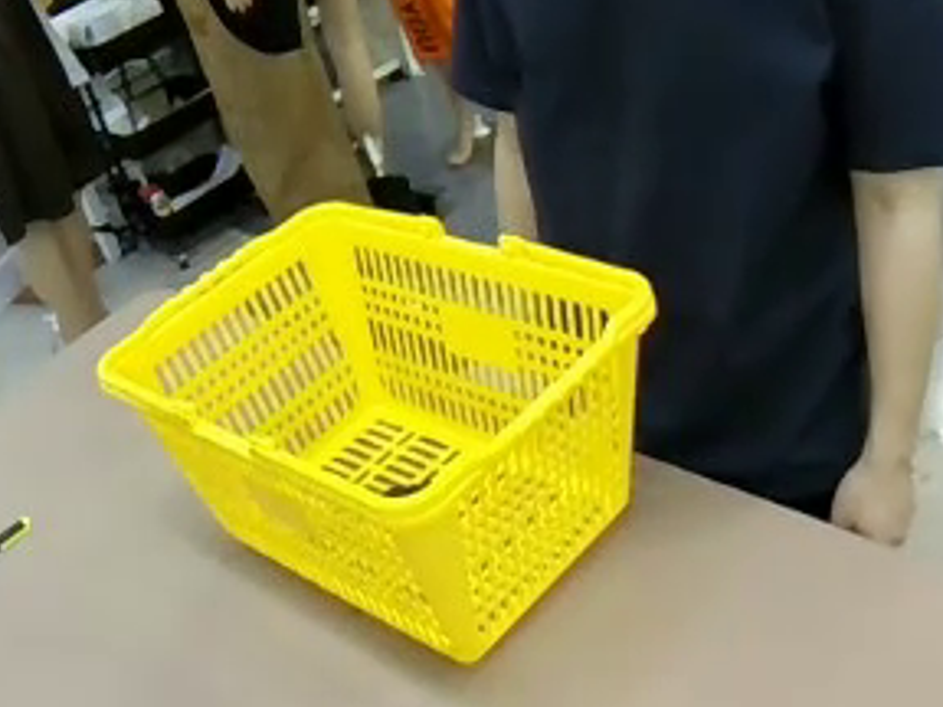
Estimate the yellow basket's real width, not how big it looks in the image. Measure in centimeters. Return JSON. -> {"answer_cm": 36.7}
How far does the yellow basket lie from the point of view of this shot? Measure in centimeters. Return JSON. -> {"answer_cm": 103.4}
